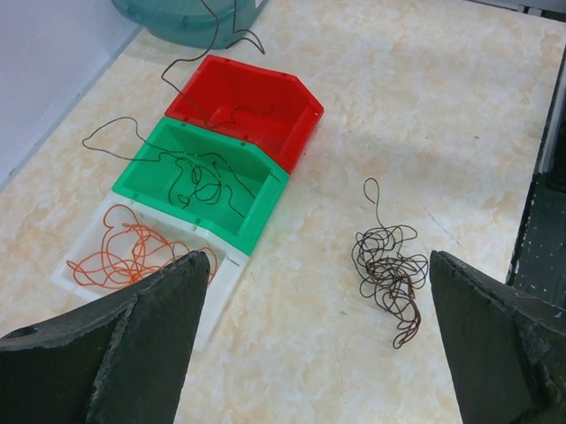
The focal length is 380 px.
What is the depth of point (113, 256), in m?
0.465
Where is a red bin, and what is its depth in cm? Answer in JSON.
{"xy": [246, 102], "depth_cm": 58.8}
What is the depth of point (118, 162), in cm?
57.4
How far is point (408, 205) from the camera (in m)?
0.512
